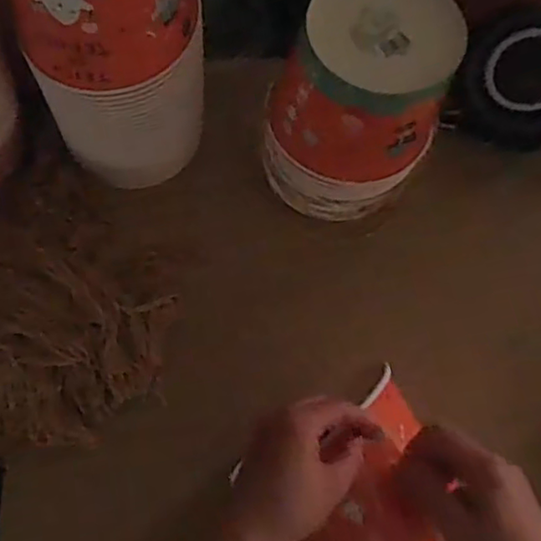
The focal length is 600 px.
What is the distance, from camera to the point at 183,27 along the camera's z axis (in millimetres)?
474

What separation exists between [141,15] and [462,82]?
0.428 m

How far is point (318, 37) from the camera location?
0.481 m

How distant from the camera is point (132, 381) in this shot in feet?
1.902

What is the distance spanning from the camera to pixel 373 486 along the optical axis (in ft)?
1.537

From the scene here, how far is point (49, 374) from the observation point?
0.555 meters

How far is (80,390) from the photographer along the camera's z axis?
1.863ft

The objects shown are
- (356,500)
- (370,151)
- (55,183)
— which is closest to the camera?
(356,500)

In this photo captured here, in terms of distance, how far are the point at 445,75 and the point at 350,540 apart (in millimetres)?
355

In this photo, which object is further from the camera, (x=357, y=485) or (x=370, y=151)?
(x=370, y=151)

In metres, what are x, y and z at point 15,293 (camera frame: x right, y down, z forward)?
(-0.241, 0.022, 0.546)

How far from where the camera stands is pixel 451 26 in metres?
0.495

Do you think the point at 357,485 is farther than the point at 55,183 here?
No

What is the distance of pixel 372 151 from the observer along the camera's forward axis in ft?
1.744

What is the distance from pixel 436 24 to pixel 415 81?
62 millimetres

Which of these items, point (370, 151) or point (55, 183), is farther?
point (55, 183)

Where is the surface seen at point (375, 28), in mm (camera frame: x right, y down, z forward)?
(86, -202, 497)

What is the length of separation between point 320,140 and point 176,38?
0.157m

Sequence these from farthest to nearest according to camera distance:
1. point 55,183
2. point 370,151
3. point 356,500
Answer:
1. point 55,183
2. point 370,151
3. point 356,500

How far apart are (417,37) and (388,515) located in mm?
365

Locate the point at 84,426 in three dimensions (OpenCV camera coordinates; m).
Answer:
(-0.179, 0.148, 0.573)

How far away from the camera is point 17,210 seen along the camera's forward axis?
1.891ft

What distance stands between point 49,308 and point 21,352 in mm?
47
